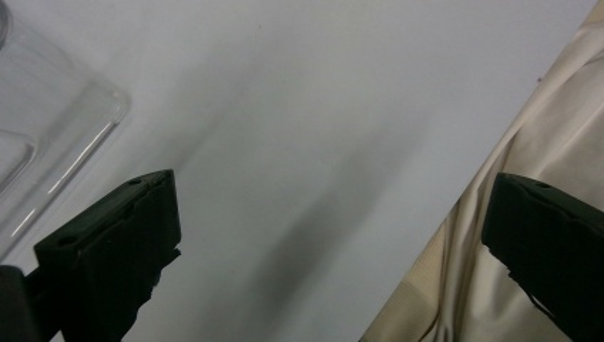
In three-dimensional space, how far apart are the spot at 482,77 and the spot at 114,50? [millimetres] approx. 205 millimetres
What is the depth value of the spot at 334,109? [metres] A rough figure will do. approx. 0.17 metres
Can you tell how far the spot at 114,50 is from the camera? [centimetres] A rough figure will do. approx. 16 centimetres
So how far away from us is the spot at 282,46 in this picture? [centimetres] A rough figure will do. approx. 17 centimetres
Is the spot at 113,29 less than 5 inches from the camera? no
